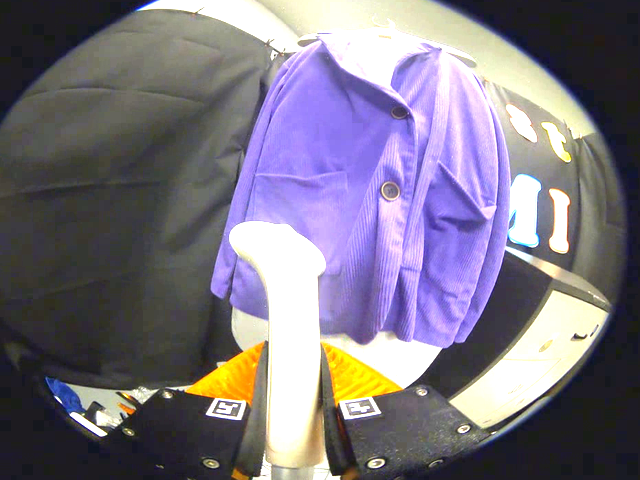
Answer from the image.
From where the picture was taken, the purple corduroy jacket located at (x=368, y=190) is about 23.5 centimetres away.
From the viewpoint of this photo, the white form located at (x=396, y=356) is 24.3 centimetres away.
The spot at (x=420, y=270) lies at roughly 21.8 centimetres from the camera.
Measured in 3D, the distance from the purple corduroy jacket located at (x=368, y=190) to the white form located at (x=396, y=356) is 23.4 centimetres.
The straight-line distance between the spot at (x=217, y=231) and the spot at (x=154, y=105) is 58.5 centimetres.
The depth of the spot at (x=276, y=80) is 29.4 centimetres.
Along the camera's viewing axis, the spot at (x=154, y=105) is 44.0 centimetres out.
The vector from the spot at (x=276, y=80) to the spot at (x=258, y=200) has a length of 26.3 centimetres.
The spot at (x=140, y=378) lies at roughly 54.3 centimetres from the camera.
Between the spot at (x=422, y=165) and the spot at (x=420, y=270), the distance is 12.8 centimetres.
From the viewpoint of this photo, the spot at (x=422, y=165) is 21.4 centimetres away.
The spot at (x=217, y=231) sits 76.6 centimetres from the camera.
